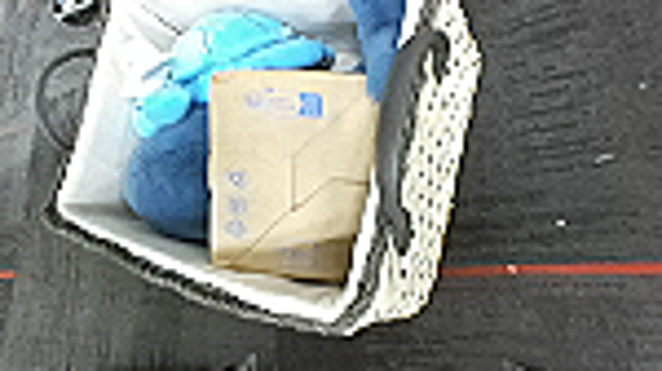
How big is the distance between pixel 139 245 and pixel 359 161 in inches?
8.73

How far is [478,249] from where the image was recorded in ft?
1.24

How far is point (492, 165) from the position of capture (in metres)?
0.39

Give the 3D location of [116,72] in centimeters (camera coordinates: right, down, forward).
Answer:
(-25.0, -13.1, 44.2)

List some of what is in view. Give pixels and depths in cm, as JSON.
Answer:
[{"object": "basket", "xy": [421, 249], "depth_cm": 32.9}]

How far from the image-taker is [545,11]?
1.288 feet

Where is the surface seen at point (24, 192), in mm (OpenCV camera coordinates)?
(-641, 14, 777)

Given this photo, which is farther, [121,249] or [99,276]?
[99,276]

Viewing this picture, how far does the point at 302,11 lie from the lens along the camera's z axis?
0.38m

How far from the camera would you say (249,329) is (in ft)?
1.56

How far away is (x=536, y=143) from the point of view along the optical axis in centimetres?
37.3

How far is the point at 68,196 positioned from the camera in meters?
0.42

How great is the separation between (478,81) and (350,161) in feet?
0.65

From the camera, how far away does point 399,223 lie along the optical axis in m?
0.25

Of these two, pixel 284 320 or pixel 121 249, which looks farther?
pixel 121 249

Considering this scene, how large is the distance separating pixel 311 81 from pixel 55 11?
73.8 centimetres

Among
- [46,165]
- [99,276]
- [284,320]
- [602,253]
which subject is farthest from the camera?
[46,165]

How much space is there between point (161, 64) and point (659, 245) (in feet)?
1.55
